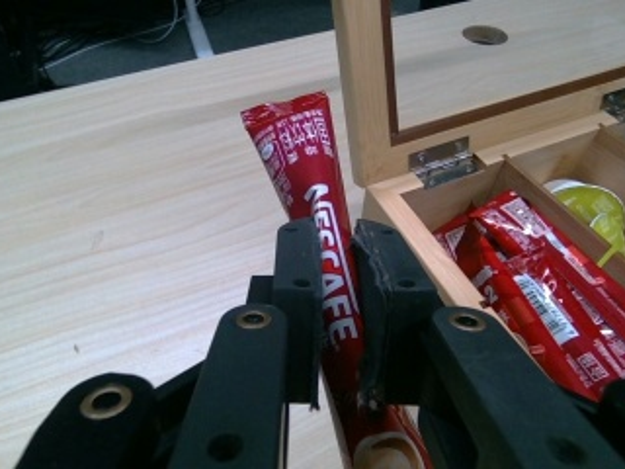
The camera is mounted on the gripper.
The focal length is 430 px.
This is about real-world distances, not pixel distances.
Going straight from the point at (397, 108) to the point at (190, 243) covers 6.3 in.
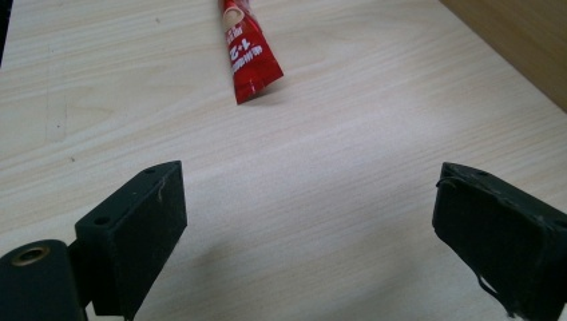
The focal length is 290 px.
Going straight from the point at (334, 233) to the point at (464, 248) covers 1.7 in.
